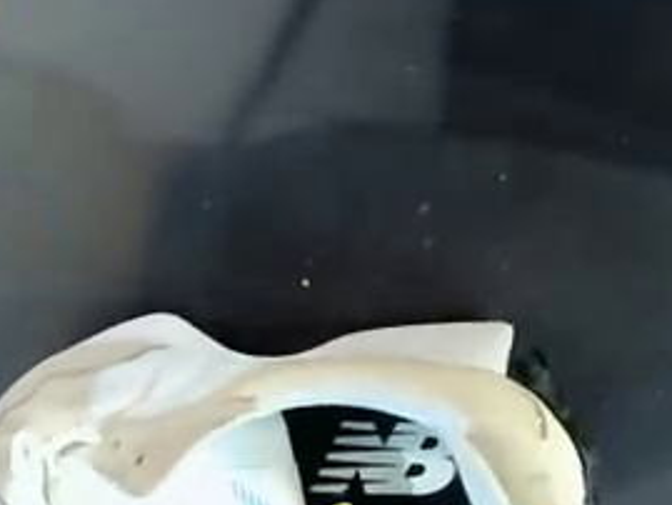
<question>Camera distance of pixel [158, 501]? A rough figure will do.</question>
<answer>That's 13 cm.</answer>
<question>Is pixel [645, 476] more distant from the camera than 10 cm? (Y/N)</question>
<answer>Y.</answer>
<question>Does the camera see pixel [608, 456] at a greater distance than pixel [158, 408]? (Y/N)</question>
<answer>Y.</answer>
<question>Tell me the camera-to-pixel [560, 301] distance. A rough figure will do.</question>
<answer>20 cm or so.</answer>
